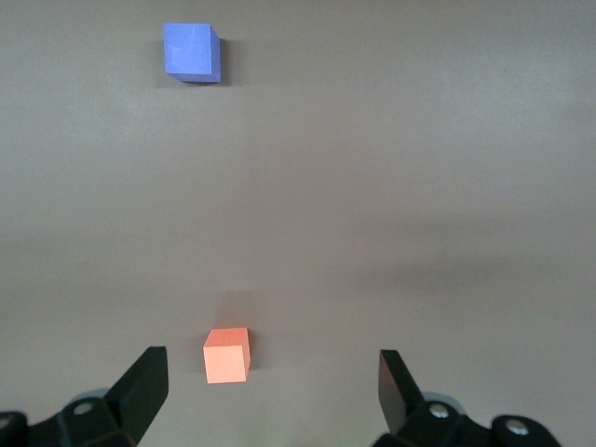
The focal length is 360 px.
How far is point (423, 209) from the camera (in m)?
0.566
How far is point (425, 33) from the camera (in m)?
0.511
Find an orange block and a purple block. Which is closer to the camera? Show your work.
Orange block: pixel (225, 354), depth ~ 55.1 cm
Purple block: pixel (193, 52), depth ~ 45.4 cm
Depths: 45.4 < 55.1
Closer: purple block
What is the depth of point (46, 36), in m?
0.500
